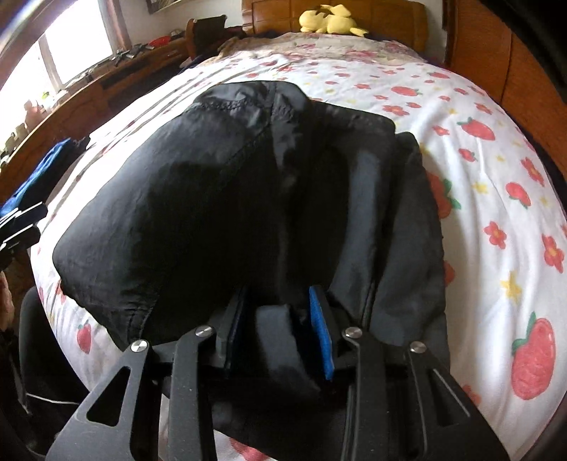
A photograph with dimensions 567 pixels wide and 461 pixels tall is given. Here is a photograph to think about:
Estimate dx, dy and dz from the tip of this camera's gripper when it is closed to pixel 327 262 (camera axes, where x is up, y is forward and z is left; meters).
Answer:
(0.021, 0.003, -0.028)

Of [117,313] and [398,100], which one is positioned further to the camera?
[398,100]

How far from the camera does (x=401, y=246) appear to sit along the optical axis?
5.01 inches

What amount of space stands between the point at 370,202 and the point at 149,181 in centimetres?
14.1

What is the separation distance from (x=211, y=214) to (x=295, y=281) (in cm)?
6.0

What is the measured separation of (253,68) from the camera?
57.7cm

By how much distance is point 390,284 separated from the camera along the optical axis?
11.5cm

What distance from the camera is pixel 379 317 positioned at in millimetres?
109

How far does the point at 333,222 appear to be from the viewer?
0.14 m

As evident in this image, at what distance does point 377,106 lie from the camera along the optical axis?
324 millimetres

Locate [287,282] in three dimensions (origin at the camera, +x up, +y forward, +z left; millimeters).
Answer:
(-26, 121, -4)

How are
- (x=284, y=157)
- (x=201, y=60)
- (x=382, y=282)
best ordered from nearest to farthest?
(x=382, y=282), (x=284, y=157), (x=201, y=60)

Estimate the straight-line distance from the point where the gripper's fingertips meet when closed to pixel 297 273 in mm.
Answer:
18

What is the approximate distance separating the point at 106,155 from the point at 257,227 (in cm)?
45.2

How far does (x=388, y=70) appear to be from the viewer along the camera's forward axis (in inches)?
19.61

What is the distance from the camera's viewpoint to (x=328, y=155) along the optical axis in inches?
6.46

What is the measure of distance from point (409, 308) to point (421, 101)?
0.46m

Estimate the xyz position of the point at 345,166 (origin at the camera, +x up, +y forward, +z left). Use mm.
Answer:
(55, 160, -51)

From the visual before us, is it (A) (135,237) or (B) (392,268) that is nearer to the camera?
(A) (135,237)

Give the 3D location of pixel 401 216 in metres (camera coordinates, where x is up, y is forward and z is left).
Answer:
(0.015, 0.139, -0.087)

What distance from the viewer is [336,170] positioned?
15.9 centimetres

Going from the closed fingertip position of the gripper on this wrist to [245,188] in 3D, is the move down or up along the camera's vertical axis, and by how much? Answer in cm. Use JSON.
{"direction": "up", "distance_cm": 6.5}

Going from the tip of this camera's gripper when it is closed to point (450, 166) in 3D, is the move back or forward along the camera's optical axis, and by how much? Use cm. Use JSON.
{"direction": "forward", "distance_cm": 8.1}

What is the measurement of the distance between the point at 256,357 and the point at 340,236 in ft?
0.30

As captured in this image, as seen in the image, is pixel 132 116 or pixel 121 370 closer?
pixel 121 370

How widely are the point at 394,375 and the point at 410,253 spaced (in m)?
0.09

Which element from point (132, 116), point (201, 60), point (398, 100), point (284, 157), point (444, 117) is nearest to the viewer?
point (284, 157)
